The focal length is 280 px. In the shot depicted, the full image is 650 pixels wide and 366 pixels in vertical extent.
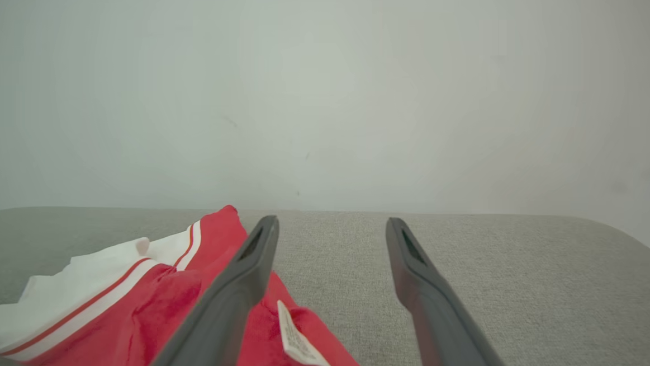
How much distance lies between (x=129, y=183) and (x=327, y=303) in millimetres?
689

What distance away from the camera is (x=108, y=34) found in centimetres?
54.6

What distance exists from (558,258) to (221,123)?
610 millimetres

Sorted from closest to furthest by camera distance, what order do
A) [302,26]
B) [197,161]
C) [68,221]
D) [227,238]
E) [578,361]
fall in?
[578,361] < [227,238] < [68,221] < [302,26] < [197,161]

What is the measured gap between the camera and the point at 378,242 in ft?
1.03

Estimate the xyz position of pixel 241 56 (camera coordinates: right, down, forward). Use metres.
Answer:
(-0.162, -0.242, 0.536)

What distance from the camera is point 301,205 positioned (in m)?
0.68

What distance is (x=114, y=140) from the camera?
2.133 feet

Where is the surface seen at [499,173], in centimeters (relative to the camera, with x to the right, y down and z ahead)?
(38.2, -2.1, 58.9)

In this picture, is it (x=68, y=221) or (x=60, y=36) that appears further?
(x=60, y=36)

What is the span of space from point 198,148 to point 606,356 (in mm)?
700

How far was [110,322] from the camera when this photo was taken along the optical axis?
7.66 inches

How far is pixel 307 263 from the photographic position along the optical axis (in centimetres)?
28.3

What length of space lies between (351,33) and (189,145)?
0.42m

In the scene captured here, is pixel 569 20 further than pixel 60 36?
No

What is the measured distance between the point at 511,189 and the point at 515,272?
1.374 ft

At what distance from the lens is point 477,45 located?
0.48 meters

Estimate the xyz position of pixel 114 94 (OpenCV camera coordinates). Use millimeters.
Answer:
(-455, -191, 600)

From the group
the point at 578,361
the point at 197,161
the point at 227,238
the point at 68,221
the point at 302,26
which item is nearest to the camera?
the point at 578,361

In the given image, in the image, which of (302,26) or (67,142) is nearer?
(302,26)

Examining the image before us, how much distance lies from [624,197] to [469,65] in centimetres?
49.1

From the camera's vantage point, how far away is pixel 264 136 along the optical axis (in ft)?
1.99

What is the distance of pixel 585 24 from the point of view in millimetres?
446
